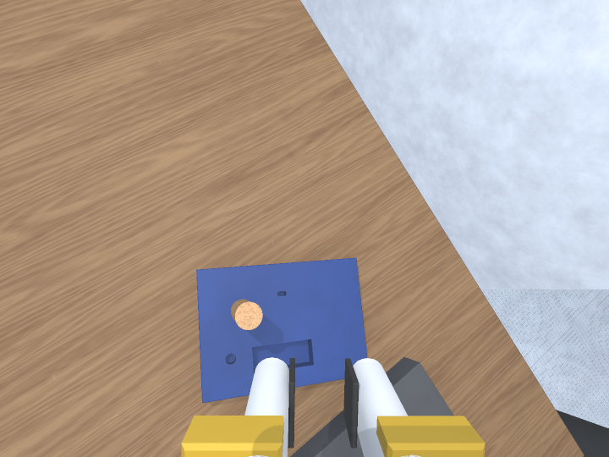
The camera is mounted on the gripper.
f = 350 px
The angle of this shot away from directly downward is 17 deg.
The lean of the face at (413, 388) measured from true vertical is 90 deg.
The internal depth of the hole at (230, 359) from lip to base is 0.6 cm.
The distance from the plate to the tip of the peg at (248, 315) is 5.3 cm.
